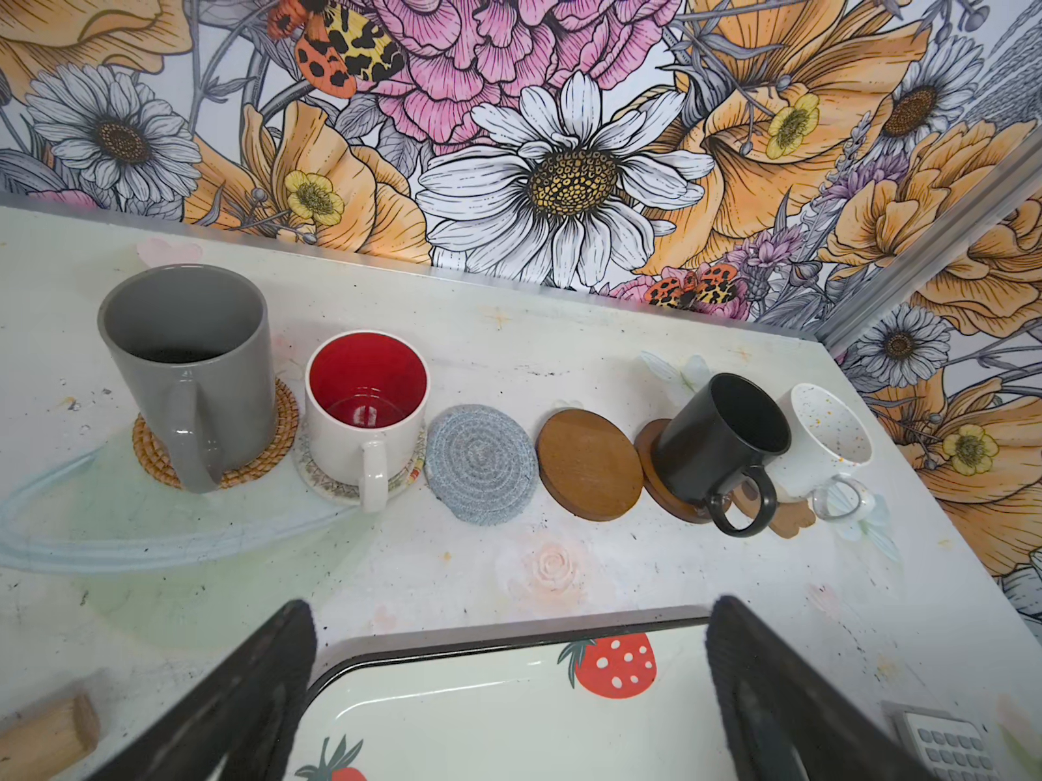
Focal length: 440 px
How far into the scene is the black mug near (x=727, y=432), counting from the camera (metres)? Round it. Approximately 0.36 metres
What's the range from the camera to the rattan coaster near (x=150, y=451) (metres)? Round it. Approximately 0.31 metres
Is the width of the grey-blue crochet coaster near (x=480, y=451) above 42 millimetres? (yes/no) Yes
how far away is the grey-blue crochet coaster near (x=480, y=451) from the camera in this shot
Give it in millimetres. Approximately 396 millimetres
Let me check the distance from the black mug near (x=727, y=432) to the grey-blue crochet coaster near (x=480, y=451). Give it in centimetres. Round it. Approximately 21 centimetres
